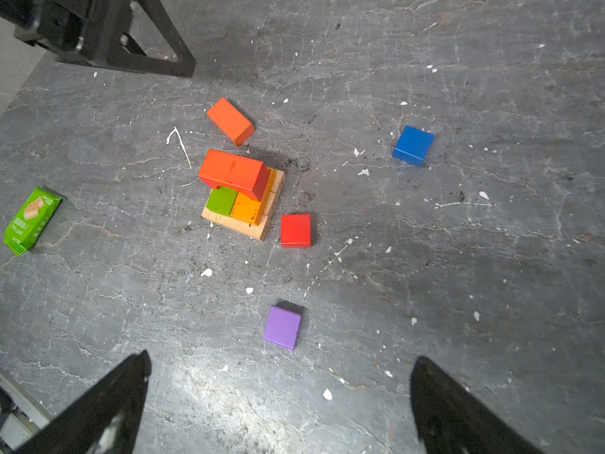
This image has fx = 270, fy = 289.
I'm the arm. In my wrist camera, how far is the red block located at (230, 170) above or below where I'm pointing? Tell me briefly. Just 0.7 centimetres up.
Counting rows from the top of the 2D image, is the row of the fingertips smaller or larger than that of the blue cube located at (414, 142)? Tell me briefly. The row number is larger for the fingertips.
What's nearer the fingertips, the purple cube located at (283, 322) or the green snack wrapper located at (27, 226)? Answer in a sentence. The purple cube sits closer.
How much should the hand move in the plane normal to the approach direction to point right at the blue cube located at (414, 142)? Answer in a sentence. Move 14.0 centimetres right and 2.6 centimetres up to align with the blue cube located at (414, 142).
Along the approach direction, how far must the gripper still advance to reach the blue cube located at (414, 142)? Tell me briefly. Looks like 21.0 centimetres.
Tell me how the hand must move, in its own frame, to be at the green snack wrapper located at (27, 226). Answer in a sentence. In the end effector's own frame, reaching the green snack wrapper located at (27, 226) takes a move of 32.4 centimetres left, 8.3 centimetres down and 25.0 centimetres forward.
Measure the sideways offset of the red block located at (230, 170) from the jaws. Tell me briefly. Roughly 4.3 centimetres left for the red block located at (230, 170).
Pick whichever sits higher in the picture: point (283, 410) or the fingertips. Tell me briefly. The fingertips are higher in the picture.
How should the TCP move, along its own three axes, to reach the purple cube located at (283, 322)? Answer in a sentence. The TCP reaches the purple cube located at (283, 322) after a tool-frame translation of 0.7 centimetres right, 10.7 centimetres down and 11.8 centimetres forward.
